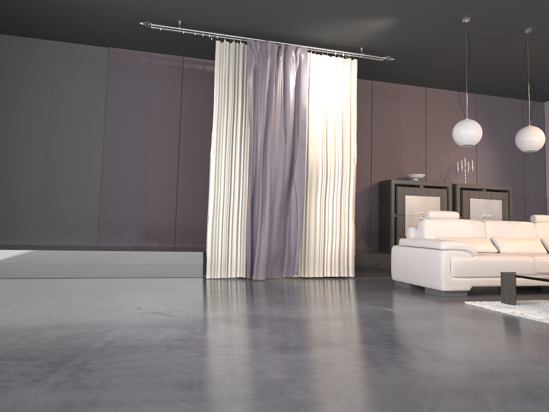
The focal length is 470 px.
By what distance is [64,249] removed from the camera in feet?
17.8

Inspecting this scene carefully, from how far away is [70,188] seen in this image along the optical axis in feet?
20.5

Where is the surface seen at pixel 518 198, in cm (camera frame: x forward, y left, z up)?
(830, -426, -27)

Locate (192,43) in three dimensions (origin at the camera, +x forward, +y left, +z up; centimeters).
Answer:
(629, 108, 184)

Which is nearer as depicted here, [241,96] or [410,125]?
[241,96]

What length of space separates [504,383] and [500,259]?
2.97 m

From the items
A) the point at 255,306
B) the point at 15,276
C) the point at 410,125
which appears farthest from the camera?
the point at 410,125

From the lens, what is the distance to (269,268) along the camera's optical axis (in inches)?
221

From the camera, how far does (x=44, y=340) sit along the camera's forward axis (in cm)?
249

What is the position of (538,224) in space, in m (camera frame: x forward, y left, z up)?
(5.73, -3.19, -0.51)

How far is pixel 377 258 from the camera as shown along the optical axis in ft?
20.7

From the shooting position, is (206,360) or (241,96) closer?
(206,360)

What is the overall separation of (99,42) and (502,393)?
6.12 m

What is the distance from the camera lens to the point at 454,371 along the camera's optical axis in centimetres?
214

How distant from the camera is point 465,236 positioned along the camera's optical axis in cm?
537

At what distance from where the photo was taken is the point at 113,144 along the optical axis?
6411mm

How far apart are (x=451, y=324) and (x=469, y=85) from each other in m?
5.57

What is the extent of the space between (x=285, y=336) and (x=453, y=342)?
95cm

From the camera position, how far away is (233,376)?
1977 mm

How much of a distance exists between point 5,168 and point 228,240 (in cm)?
304

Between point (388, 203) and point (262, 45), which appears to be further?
point (388, 203)

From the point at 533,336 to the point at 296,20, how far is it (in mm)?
4042

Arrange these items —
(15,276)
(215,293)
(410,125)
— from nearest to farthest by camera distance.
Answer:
(215,293)
(15,276)
(410,125)
